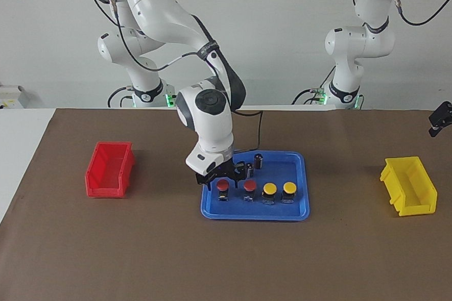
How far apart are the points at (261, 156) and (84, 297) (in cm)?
65.5
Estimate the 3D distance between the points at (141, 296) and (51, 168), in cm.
56.1
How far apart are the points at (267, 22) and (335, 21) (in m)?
0.35
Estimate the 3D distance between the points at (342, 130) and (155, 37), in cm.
74.0
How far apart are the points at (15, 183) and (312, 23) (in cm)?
148.5
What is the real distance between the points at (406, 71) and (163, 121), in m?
1.52
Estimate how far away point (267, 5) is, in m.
1.54
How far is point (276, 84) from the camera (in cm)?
194.1
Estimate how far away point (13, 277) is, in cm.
85.4
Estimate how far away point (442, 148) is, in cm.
115.1
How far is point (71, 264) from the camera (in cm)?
87.6
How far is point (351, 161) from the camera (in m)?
1.10
